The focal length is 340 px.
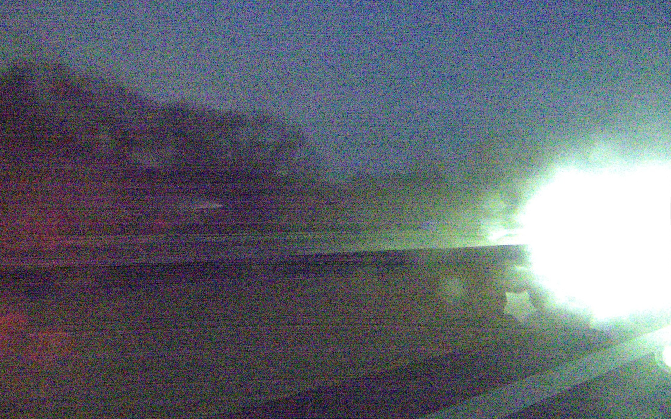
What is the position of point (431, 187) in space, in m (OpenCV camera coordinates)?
(10.27, -2.58, 37.86)

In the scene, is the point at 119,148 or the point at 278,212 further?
the point at 119,148

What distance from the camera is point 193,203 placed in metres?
25.2

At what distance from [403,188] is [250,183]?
639 inches

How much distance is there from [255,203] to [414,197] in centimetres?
1747

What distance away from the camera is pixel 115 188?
22.9 metres

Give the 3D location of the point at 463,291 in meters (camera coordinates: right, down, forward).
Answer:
(1.57, 0.95, 4.29)

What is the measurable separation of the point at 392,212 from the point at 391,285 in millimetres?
31899

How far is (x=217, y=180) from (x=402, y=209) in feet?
61.9

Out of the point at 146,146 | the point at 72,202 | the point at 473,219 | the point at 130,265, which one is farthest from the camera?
the point at 473,219

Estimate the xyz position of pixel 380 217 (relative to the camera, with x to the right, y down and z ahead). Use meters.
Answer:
(4.31, 0.48, 34.65)

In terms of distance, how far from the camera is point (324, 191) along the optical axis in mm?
31304

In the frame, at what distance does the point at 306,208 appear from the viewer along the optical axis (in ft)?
100

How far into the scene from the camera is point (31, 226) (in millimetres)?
20884

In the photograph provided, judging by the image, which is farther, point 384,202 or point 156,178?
point 384,202

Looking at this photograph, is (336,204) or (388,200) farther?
(388,200)

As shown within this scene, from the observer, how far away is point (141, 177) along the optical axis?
931 inches

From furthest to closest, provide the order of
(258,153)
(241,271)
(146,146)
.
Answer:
(258,153)
(146,146)
(241,271)

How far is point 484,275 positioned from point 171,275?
407cm

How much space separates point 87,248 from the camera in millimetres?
20744

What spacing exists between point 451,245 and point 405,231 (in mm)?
26556

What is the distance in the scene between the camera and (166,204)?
80.6 ft

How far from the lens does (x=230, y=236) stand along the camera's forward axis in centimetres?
2514
